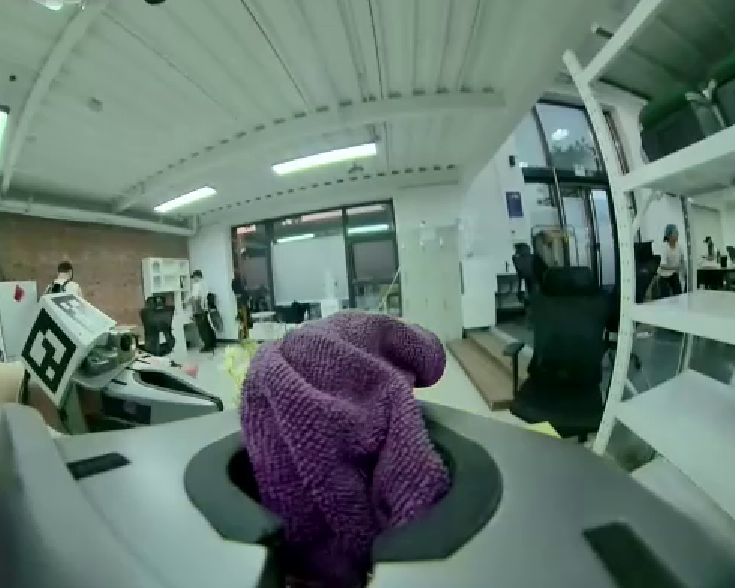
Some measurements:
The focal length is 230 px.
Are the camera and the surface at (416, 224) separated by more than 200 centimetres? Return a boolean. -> true
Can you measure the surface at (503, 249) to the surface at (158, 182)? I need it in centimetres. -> approx. 554.0 centimetres
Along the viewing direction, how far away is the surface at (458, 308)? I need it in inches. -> approx. 135.6 inches
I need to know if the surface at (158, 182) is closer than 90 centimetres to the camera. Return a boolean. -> false
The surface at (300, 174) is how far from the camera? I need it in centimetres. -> approx. 332.2 centimetres
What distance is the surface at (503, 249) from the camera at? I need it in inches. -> approx. 143.4 inches
